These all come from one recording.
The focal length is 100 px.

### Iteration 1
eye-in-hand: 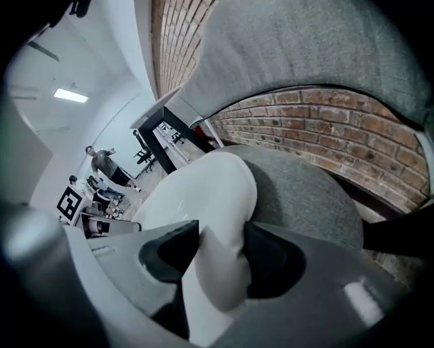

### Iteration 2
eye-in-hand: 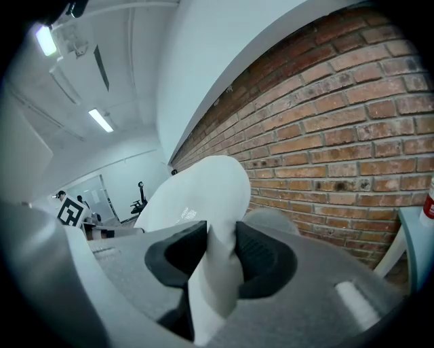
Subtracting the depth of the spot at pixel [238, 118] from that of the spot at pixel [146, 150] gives 2.767 metres.
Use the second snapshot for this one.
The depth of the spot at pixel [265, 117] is 0.421 metres.
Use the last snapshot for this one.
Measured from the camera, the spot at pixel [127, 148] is 2.986 metres away.
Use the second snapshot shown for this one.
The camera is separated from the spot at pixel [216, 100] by 0.636 metres.
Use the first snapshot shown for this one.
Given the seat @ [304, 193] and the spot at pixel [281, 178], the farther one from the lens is the spot at pixel [281, 178].
